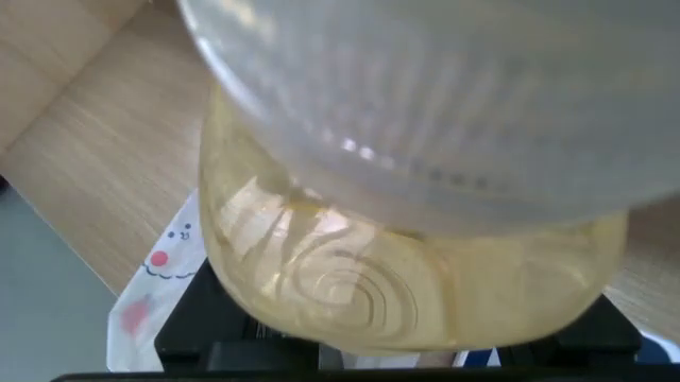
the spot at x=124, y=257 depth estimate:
35.7 cm
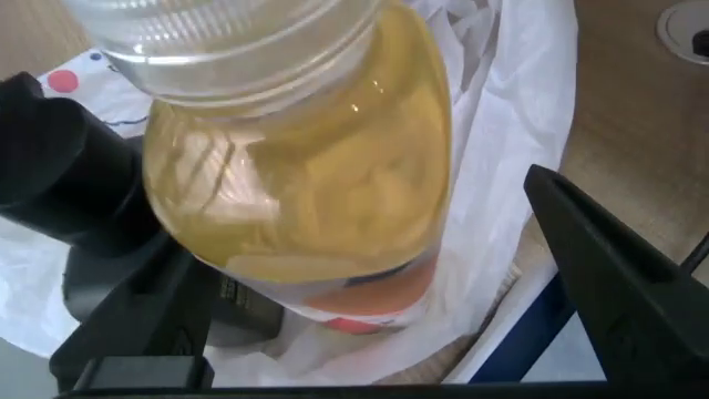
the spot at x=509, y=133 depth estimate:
17.6 cm
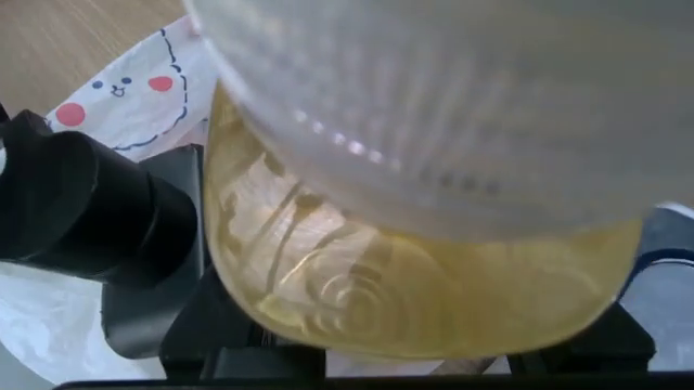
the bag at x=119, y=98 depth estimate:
18.5 cm
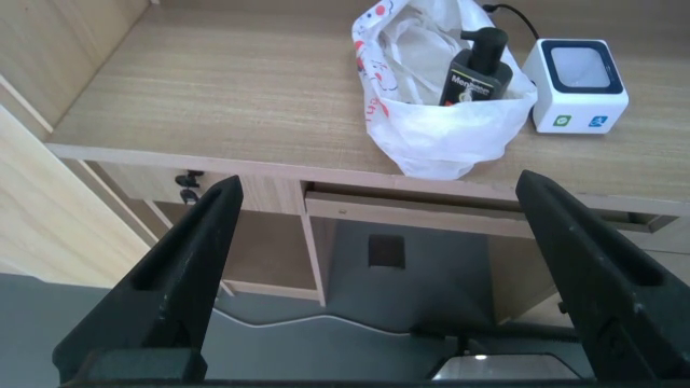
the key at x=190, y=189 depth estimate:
49.1 cm
